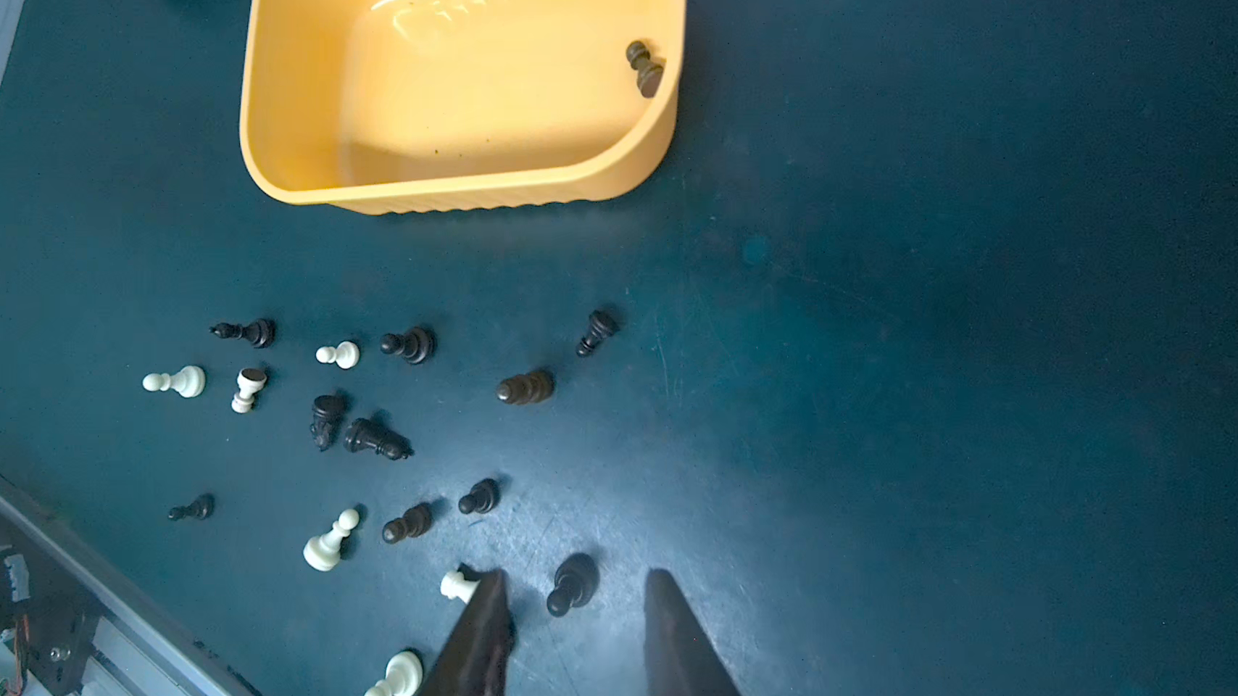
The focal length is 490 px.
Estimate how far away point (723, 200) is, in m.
0.251
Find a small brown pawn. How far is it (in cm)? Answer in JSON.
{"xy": [529, 387], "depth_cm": 25.0}
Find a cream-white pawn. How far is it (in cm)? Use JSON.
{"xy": [403, 668], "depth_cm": 27.7}
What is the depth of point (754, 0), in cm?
25.6
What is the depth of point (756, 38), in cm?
25.4
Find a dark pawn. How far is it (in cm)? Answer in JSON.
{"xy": [577, 575], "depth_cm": 25.0}
